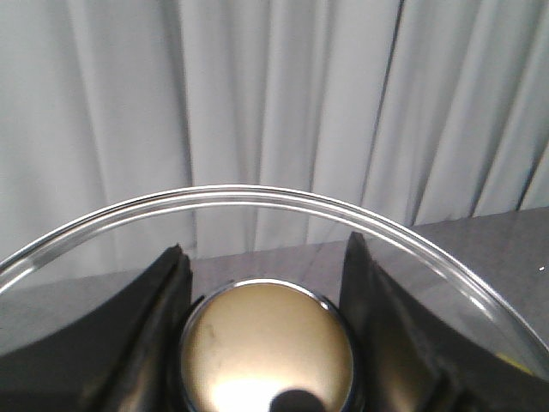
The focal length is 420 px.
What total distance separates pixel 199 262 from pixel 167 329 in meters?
0.59

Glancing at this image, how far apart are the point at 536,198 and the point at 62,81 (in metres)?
0.89

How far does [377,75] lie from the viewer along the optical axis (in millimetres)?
607

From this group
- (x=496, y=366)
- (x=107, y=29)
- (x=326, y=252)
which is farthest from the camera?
(x=326, y=252)

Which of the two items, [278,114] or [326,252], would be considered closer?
[278,114]

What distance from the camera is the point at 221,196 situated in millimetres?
206

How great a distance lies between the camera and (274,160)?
62.2 cm

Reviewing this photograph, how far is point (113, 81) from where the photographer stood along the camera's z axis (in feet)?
1.61

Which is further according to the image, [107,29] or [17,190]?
[17,190]

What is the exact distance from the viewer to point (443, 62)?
2.116 ft

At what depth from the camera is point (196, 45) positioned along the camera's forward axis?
1.633 ft

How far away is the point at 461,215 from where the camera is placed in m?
0.83

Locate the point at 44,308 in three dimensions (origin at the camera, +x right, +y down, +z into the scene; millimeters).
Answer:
(-314, 165, 576)

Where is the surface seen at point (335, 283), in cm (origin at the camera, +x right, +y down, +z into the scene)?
(9.2, 14.7, 64.1)

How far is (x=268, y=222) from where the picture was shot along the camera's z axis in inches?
27.45

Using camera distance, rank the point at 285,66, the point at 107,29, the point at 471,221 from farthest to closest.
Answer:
the point at 471,221, the point at 285,66, the point at 107,29

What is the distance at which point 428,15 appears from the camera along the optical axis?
1.942 feet

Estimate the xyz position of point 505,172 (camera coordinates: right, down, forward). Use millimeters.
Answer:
(435, -28, 801)

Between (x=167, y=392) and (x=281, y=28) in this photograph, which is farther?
(x=281, y=28)

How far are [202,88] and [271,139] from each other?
127 mm

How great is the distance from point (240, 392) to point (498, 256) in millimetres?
755

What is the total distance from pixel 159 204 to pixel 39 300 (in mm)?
503

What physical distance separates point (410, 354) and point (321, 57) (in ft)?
1.80
